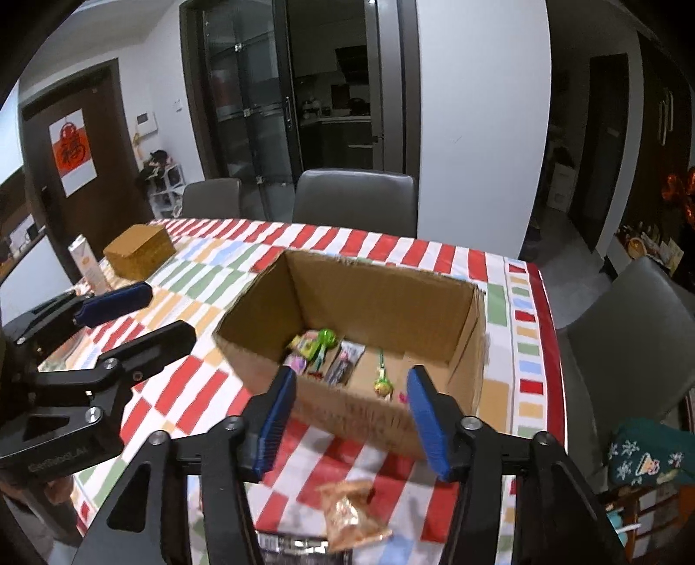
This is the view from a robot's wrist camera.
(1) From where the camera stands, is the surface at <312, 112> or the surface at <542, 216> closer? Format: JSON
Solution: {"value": "surface at <542, 216>"}
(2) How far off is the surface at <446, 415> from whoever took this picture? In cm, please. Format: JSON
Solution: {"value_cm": 8.4}
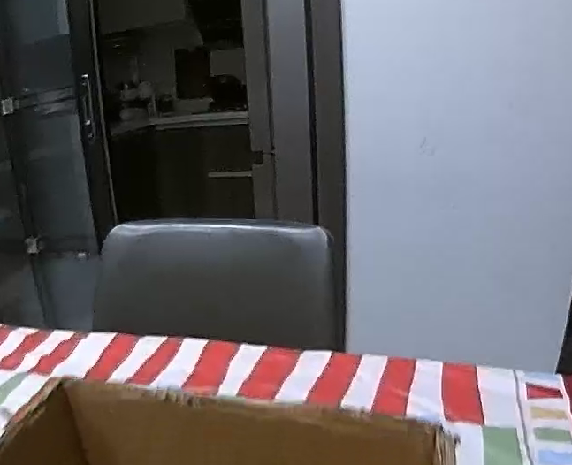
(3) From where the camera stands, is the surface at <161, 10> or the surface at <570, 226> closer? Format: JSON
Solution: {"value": "surface at <570, 226>"}
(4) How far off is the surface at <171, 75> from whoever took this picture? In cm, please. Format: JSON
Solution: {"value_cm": 376.9}
